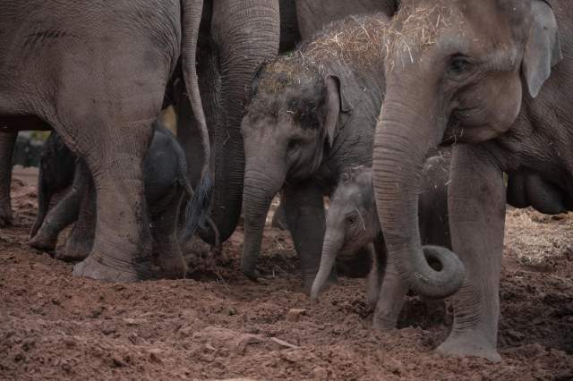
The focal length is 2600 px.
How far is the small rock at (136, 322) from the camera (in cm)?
1217.2
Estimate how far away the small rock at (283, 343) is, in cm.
1149.2
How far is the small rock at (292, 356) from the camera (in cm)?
1082.8
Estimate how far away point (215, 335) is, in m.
11.555
